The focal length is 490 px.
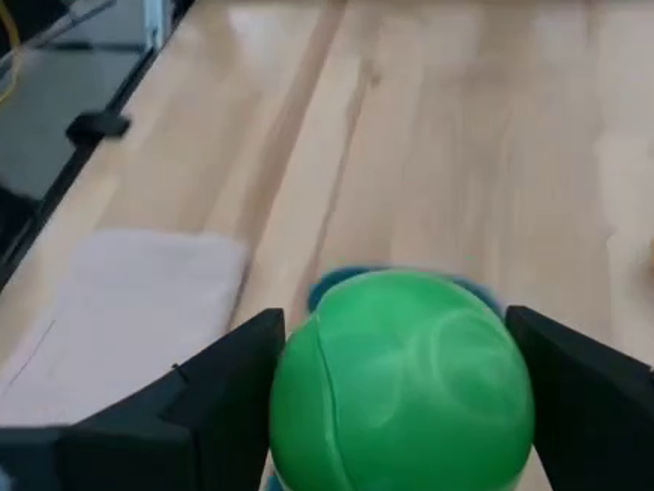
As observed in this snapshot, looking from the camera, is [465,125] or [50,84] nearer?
[465,125]

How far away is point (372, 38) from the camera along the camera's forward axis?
0.473m

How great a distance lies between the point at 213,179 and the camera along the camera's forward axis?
0.398 metres

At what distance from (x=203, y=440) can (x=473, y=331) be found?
45mm

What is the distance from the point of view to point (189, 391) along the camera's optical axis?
6.8 cm

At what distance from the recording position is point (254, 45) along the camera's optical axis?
1.634 ft

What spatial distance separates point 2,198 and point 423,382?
0.463 m

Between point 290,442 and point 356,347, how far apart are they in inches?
0.73

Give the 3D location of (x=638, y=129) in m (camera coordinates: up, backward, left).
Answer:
(0.088, -0.356, -0.236)

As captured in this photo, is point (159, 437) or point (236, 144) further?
point (236, 144)

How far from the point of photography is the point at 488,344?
78 mm

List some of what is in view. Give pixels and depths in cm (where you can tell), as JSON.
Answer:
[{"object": "teal tupperware", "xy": [320, 293]}, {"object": "green ball", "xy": [401, 385], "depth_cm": 7.2}]

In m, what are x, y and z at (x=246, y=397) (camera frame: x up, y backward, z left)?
(-0.024, -0.077, 0.013)

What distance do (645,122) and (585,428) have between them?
371 millimetres

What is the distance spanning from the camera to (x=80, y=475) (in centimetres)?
3.9

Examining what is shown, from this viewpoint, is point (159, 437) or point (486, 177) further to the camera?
point (486, 177)

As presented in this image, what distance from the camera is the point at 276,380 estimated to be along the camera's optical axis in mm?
87

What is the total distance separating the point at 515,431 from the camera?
75 millimetres
